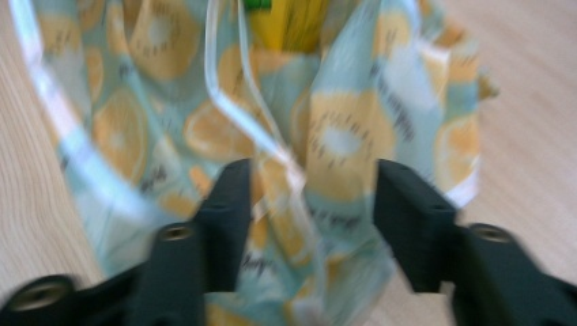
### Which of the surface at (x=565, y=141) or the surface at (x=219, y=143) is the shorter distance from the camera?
The surface at (x=219, y=143)

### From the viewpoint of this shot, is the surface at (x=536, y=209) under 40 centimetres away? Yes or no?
Yes

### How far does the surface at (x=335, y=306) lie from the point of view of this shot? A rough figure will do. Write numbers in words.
Twelve centimetres

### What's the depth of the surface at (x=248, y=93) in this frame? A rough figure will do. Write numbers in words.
Fourteen centimetres

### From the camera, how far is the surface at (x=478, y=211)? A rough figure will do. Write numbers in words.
Sixteen centimetres

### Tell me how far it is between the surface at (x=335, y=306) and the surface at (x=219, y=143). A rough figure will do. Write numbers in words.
Nine centimetres

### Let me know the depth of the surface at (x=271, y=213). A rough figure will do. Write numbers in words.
Twelve centimetres

